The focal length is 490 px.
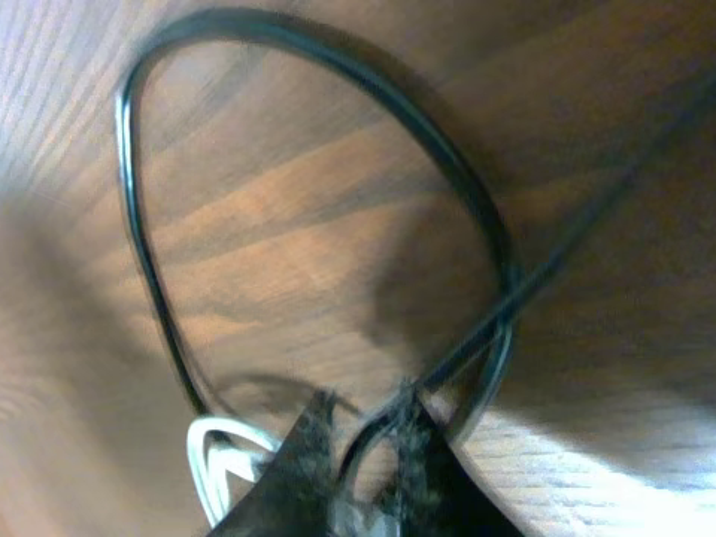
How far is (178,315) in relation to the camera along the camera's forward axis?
0.538ft

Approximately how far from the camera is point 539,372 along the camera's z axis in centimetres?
8.8

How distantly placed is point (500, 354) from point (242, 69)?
8.1 centimetres

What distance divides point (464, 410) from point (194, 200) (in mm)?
90

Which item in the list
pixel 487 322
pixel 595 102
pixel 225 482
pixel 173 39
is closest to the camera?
pixel 595 102

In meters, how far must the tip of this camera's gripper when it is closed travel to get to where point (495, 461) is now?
0.032

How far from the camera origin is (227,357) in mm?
152

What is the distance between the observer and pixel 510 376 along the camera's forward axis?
0.303 ft

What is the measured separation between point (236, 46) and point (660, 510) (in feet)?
0.400

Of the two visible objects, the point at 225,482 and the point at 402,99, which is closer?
the point at 402,99

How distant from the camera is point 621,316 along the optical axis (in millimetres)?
76

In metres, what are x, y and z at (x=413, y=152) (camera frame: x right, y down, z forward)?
(0.010, -0.021, 0.088)

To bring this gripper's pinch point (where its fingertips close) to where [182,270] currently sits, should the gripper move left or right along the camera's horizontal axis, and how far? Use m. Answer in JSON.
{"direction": "left", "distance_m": 0.054}

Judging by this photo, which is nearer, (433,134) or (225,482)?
(433,134)

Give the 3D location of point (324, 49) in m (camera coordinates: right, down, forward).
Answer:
(-0.006, -0.042, 0.092)

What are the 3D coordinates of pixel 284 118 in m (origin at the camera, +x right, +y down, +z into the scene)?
(-0.016, -0.032, 0.104)

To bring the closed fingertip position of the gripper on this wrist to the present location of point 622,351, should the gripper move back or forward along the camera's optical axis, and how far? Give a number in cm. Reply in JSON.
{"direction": "back", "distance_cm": 1.7}

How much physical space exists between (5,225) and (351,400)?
0.223m

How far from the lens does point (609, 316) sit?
0.077 meters

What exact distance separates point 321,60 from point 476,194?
1.57 inches

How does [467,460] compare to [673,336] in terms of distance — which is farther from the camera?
[467,460]

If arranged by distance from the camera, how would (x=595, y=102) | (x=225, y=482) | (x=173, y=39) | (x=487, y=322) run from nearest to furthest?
(x=595, y=102)
(x=487, y=322)
(x=173, y=39)
(x=225, y=482)

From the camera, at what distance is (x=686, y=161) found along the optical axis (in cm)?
6.4

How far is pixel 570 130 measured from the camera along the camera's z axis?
0.234 feet

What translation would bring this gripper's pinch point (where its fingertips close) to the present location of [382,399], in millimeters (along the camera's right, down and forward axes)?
(7, -4, 20)

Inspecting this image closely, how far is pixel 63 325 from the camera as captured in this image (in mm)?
241
